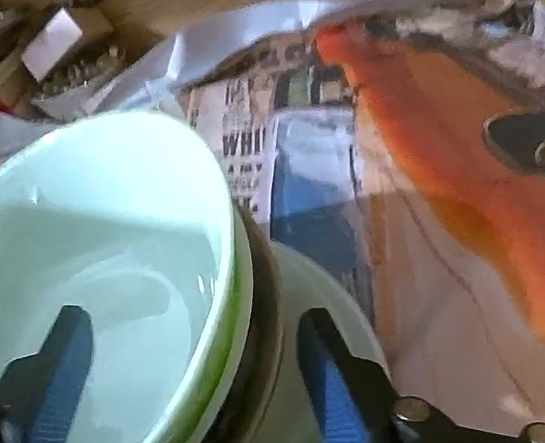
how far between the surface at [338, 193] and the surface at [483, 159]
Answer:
0.092 m.
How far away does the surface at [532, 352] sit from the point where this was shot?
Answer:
0.161 m.
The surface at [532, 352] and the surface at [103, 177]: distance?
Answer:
0.180 m.
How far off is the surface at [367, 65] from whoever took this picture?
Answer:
0.373 m.
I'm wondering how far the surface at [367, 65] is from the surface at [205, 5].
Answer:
0.175 m.
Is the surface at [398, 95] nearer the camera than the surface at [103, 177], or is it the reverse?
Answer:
The surface at [103, 177].
